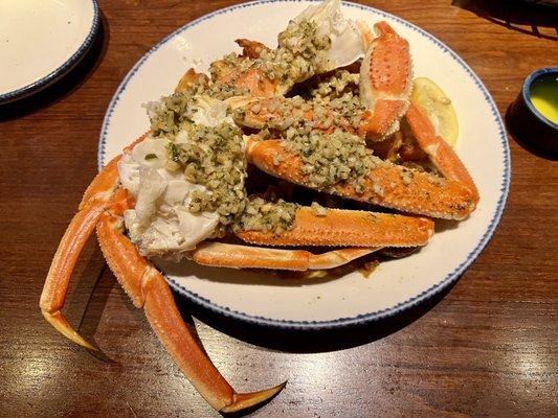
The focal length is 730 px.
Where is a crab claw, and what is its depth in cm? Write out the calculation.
Location: (385, 82)
Edge pixels: (381, 139), (388, 25)
Span in the image = √((388 - 381)² + (139 - 25)²) = 114 px
Physical span ≈ 7.2 cm
Distance = focal length · physical span / span in the image = 730 · 7.2 / 114 = 46.1 cm
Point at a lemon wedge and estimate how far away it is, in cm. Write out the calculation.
Location: (436, 108)
Edge pixels: (417, 78), (456, 140)
Span in the image = √((456 - 417)² + (140 - 78)²) = 73 px
Physical span ≈ 5.0 cm
Distance = focal length · physical span / span in the image = 730 · 5.0 / 73 = 50.0 cm
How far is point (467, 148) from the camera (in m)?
0.481
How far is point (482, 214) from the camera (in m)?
0.448
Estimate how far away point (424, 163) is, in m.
0.475
